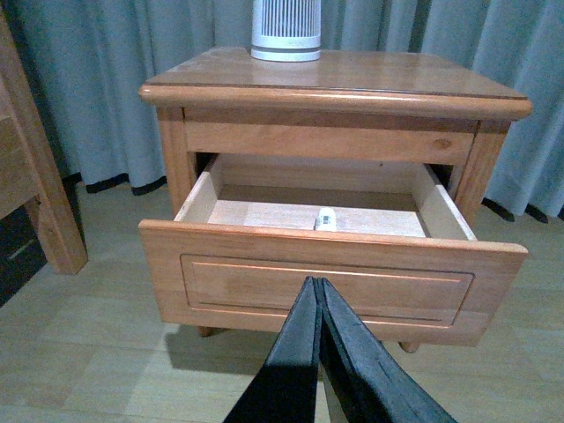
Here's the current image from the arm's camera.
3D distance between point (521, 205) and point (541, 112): 28.2 centimeters
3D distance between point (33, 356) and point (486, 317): 74.5 centimeters
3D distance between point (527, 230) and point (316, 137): 91.5 centimeters
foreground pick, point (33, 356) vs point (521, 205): point (33, 356)
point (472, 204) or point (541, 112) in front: point (472, 204)
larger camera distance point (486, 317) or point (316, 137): point (316, 137)
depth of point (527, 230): 103.5 centimeters
